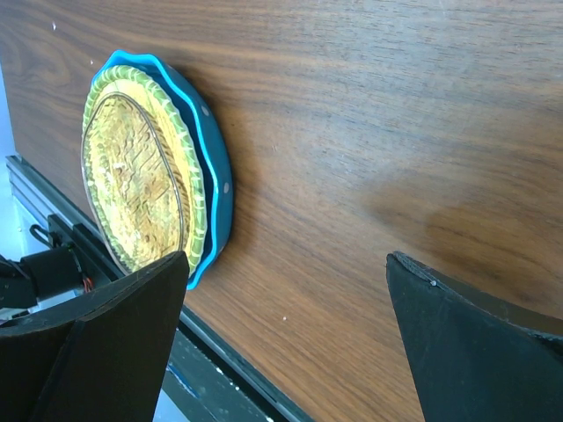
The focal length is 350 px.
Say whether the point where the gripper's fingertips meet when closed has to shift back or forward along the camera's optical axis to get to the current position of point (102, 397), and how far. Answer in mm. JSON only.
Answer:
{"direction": "back", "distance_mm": 67}

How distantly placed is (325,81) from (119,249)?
9.91 inches

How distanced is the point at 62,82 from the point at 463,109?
0.43m

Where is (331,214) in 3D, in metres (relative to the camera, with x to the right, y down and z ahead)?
(0.025, -0.001, 0.203)

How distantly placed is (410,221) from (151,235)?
0.22 metres

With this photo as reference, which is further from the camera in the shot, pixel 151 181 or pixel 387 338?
pixel 151 181

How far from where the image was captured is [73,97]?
0.39 metres

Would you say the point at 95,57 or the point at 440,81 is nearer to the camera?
the point at 440,81

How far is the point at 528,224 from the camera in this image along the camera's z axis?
0.463 feet

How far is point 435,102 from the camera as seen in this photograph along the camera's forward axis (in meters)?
0.15

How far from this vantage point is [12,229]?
2.194ft

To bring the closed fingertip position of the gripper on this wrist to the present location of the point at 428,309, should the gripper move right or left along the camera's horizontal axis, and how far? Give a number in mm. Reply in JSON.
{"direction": "right", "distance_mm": 44}

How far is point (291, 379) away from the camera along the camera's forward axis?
0.875 ft

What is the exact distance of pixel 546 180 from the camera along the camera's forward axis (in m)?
0.13

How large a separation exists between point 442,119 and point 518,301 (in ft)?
0.28

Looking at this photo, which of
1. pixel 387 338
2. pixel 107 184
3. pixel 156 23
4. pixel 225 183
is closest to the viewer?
pixel 387 338

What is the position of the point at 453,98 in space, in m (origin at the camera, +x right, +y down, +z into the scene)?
(0.071, -0.051, 0.147)

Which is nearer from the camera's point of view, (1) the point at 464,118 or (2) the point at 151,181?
(1) the point at 464,118

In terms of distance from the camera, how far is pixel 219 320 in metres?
0.31

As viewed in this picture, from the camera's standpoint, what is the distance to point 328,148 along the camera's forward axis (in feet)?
0.63

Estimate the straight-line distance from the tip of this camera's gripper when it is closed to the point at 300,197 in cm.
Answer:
7.2

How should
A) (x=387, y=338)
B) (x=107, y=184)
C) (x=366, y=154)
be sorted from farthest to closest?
(x=107, y=184)
(x=387, y=338)
(x=366, y=154)

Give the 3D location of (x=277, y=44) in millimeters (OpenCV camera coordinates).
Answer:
(-6, -99, 197)

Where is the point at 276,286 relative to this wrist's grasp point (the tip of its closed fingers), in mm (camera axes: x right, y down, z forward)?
(-7, 32, 100)

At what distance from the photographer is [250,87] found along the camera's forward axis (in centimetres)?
21.8

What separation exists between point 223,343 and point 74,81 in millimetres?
325

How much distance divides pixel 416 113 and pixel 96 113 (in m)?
0.26
